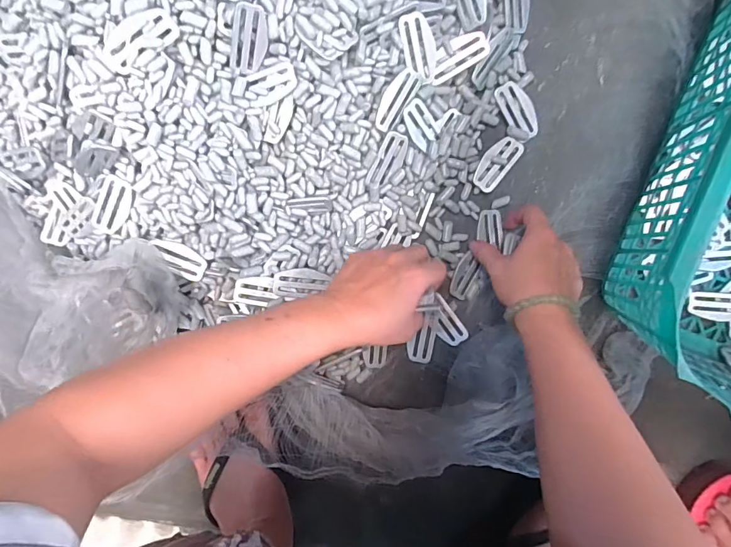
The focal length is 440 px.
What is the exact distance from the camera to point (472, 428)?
41.6cm

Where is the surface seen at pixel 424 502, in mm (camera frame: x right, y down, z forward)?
(68, 263, 507)

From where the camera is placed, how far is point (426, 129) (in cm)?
42.9

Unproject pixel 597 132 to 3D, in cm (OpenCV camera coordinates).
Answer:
(22.6, -13.8, 43.0)

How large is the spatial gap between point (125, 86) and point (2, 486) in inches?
11.79

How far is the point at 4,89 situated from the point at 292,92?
277 mm

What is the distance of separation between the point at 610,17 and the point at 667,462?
0.48 metres

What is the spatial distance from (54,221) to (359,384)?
35.5 cm

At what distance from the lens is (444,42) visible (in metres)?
0.41

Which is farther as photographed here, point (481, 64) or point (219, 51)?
point (481, 64)

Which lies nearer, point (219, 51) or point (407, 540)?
point (219, 51)

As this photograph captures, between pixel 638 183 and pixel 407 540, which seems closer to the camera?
pixel 638 183

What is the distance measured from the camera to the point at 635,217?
1.416 ft

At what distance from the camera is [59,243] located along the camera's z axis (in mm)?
452

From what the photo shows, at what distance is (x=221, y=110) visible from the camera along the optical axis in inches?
15.24

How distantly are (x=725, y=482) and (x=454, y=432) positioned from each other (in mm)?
297

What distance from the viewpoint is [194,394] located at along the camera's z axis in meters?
0.28

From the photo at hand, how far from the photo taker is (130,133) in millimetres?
380

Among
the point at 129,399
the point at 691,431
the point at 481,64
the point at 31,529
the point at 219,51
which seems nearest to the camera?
the point at 31,529

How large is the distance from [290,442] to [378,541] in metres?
0.18

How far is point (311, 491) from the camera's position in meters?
0.50

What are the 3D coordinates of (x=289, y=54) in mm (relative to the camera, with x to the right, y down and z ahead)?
(-65, -188, 378)

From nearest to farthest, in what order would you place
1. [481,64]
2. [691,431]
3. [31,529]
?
1. [31,529]
2. [481,64]
3. [691,431]
